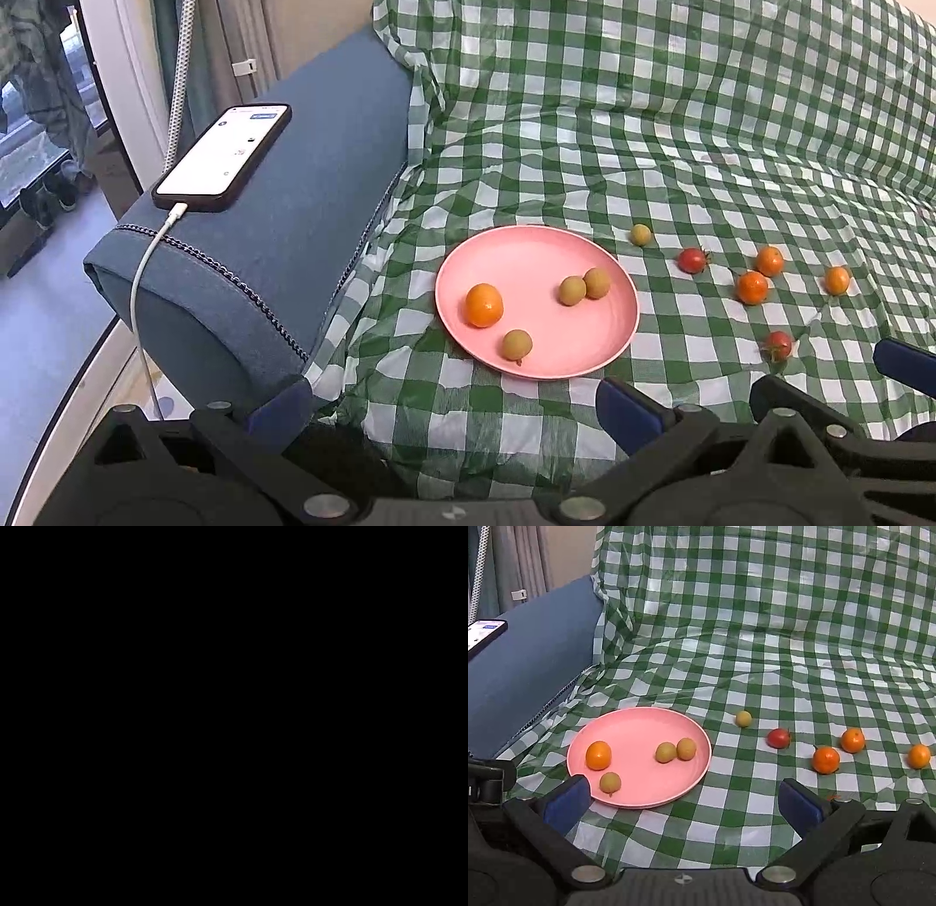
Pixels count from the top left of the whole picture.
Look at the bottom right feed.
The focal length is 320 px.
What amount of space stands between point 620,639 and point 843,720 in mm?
508

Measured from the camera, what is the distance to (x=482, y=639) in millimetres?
402

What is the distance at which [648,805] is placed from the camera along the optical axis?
0.370 meters

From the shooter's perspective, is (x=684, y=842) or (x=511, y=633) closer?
(x=684, y=842)

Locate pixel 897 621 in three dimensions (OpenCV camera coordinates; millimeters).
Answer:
(495, -232, 684)

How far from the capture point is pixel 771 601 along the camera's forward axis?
28.31 inches

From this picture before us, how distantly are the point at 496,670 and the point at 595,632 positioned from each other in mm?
249

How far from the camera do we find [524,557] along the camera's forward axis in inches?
35.43

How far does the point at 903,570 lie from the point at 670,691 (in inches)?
25.01

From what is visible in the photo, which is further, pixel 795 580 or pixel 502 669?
pixel 795 580

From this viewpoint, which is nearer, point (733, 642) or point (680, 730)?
point (680, 730)

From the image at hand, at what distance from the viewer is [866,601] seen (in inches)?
26.93

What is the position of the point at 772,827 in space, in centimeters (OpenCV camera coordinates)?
(8.4, 13.0, 36.0)

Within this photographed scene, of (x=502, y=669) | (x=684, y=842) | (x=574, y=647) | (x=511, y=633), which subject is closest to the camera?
(x=684, y=842)

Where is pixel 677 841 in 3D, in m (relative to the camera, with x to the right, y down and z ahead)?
(-0.027, 0.146, 0.356)

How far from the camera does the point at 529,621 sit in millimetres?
499

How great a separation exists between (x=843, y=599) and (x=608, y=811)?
0.681m

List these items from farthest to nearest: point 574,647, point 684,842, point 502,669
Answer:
point 574,647 > point 502,669 > point 684,842

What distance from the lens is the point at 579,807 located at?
0.114 meters

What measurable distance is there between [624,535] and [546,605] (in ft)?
0.975

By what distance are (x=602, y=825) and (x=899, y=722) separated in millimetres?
533

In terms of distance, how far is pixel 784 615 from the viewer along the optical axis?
72.4 cm

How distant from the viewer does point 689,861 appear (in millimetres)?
332
